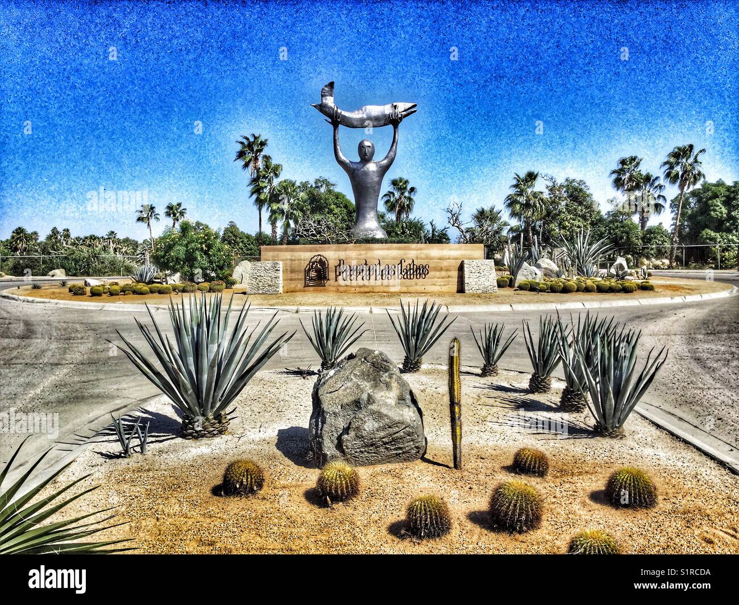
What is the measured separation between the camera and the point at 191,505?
346cm

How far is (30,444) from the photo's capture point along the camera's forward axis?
486cm

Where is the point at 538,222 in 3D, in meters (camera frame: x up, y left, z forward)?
(7.48, -15.73, 44.12)

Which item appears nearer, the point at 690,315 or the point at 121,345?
the point at 121,345

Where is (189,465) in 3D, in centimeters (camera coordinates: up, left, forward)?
(-146, 162, 426)

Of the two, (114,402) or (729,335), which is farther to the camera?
(729,335)

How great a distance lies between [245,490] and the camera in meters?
3.57

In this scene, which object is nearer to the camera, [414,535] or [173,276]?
[414,535]

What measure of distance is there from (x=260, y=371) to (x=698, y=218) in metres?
40.5

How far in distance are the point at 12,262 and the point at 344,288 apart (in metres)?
39.5

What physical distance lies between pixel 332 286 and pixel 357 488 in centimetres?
1777

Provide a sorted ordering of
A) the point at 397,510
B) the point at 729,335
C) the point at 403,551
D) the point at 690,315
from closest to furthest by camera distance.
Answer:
the point at 403,551 → the point at 397,510 → the point at 729,335 → the point at 690,315

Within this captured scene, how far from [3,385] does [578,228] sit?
1686 inches

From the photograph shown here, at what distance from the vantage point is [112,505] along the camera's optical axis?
3.45m

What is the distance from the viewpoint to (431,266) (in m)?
21.5

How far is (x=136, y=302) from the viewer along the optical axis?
61.9 feet

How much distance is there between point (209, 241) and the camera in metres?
27.2

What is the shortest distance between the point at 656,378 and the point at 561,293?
48.1ft

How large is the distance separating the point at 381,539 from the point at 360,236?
2058 centimetres

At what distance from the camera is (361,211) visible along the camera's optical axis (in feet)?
79.5

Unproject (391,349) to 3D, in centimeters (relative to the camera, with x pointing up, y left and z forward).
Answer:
(-93, -44, 927)

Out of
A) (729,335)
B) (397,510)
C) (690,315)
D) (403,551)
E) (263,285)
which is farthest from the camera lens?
(263,285)

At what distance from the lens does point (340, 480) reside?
3449 mm
